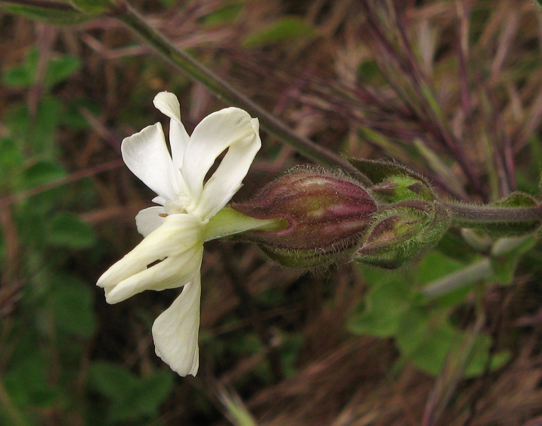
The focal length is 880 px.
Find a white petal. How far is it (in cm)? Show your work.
Location: (153, 250)
Edge pixels: (105, 294), (201, 230)
Size in pixels = √((201 - 105)² + (294 - 230)²) = 115 px
True size ≈ 1.5 cm
Depth = focal length · true size / size in pixels = 880 · 1.5 / 115 = 11.5 cm
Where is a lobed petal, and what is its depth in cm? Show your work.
Location: (214, 146)
Edge pixels: (191, 208), (239, 109)
Size in pixels = √((239 - 191)² + (208 - 109)²) = 110 px
True size ≈ 1.5 cm
Depth = focal length · true size / size in pixels = 880 · 1.5 / 110 = 12.0 cm
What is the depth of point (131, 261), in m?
0.110
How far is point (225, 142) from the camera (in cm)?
11.7
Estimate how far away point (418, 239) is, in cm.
12.0
